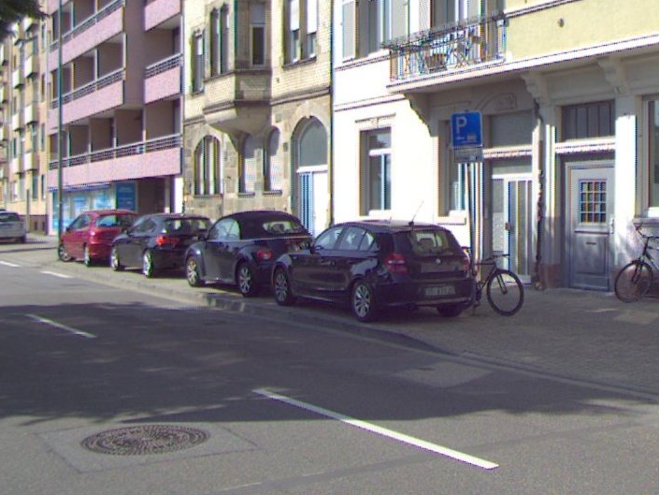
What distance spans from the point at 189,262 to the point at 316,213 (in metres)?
6.24

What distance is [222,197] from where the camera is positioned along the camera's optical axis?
3004cm

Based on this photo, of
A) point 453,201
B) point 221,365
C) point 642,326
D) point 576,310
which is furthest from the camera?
point 453,201

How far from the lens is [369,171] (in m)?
23.1

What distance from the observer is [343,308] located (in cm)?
1420

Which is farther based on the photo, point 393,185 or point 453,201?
point 393,185

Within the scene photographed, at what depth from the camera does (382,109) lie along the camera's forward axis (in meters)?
21.7

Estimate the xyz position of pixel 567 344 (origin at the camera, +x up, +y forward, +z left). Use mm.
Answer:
(-1114, 10805, -2857)

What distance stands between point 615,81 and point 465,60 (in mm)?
3390

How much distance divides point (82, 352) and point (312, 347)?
2.51 m

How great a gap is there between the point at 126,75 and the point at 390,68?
1850 centimetres

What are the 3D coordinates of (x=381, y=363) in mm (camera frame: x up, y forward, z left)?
(-1279, 10684, -617)

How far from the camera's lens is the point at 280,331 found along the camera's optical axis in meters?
12.2

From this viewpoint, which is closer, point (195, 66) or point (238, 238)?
point (238, 238)

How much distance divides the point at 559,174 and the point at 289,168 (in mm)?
10548

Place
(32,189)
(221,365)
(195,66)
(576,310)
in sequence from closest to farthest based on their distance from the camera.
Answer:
1. (221,365)
2. (576,310)
3. (195,66)
4. (32,189)

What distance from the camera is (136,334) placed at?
11.8 m

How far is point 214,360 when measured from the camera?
980cm

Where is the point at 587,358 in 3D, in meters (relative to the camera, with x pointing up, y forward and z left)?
(-1.19, 10.04, -2.87)

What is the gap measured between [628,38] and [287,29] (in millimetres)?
13791

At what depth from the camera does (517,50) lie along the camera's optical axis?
16470 millimetres

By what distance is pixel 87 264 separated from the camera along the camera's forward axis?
24.6 meters

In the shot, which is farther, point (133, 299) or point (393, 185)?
point (393, 185)
